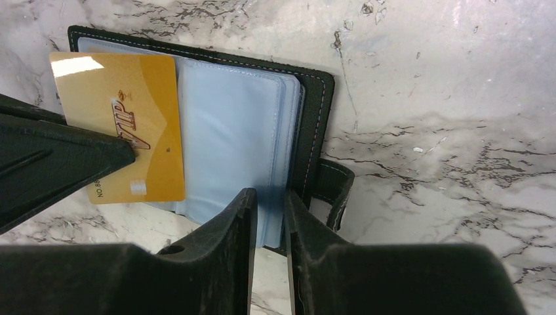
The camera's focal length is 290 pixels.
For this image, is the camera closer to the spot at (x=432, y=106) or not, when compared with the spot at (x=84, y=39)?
Yes

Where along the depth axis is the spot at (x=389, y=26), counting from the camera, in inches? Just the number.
4.4

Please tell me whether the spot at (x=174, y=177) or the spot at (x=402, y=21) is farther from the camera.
spot at (x=174, y=177)

